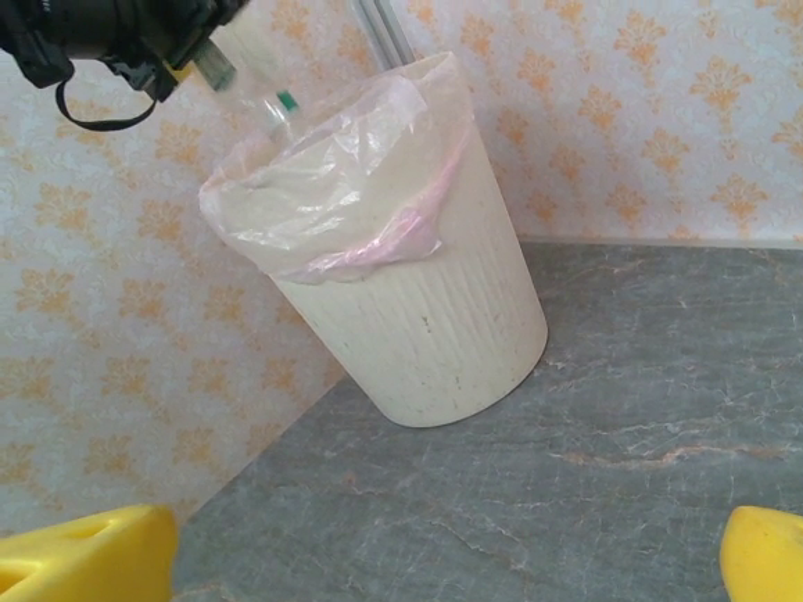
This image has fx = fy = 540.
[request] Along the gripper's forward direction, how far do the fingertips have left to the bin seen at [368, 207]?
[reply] Something like 336 millimeters.
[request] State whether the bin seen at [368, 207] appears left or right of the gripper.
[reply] left
